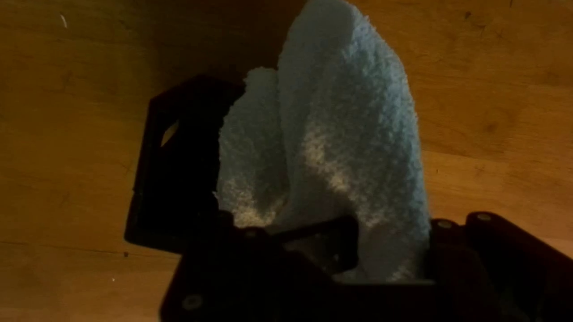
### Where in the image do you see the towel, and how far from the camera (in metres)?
x=353, y=133, 0.131 meters

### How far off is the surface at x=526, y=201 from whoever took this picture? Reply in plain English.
Estimated at 0.343 meters.

